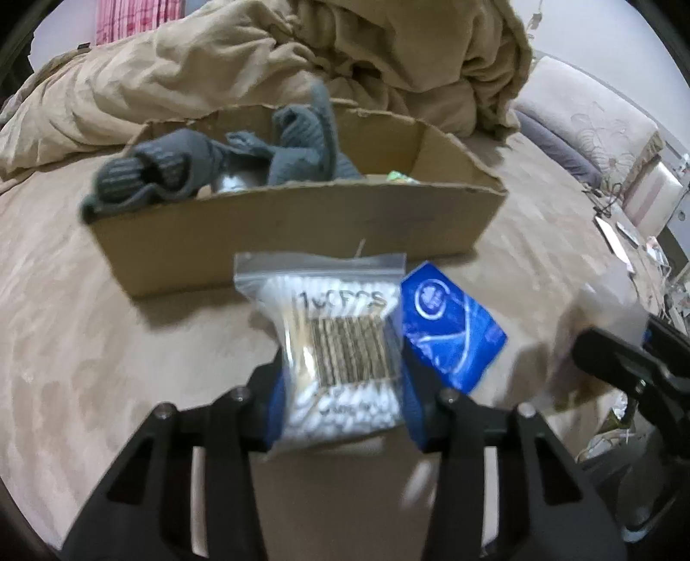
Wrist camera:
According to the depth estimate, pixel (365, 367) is 4 in from the camera.
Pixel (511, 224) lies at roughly 10 in from the camera.
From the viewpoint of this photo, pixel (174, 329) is 5 in away.
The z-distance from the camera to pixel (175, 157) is 3 in.
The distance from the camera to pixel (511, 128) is 19 in.
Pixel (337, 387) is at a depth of 4 in.
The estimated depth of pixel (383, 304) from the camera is 5 in.
